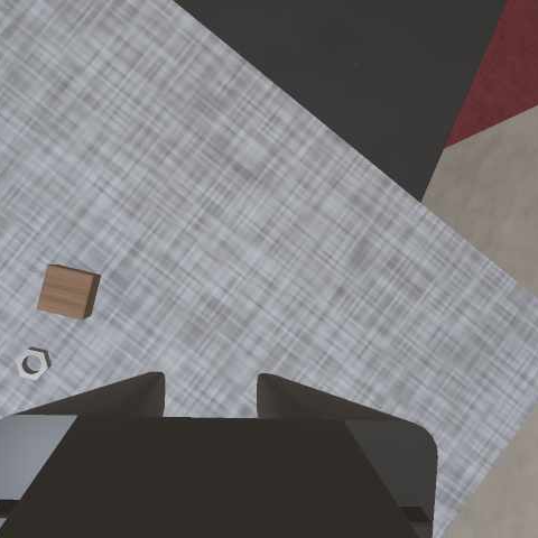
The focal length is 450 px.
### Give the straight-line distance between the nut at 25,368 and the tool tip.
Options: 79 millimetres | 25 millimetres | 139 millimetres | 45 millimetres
139 millimetres

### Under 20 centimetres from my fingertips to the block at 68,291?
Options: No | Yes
Yes

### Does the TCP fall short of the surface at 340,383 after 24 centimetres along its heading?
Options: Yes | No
No

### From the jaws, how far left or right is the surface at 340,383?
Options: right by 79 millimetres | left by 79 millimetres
right by 79 millimetres

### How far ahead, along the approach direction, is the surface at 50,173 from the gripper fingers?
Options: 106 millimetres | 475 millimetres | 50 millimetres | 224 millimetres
106 millimetres

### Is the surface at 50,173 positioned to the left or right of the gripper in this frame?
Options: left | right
left

